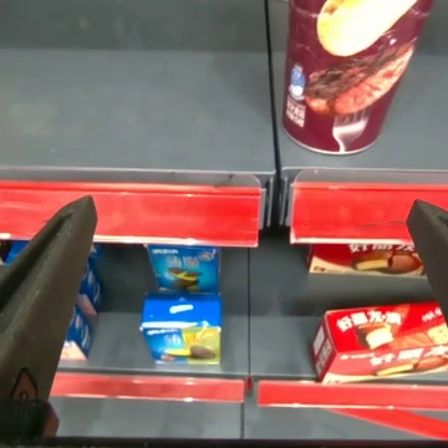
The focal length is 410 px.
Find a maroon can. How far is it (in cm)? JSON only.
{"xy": [345, 69], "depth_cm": 20.6}
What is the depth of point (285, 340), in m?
0.581
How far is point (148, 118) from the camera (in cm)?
27.7
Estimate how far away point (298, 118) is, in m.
0.242
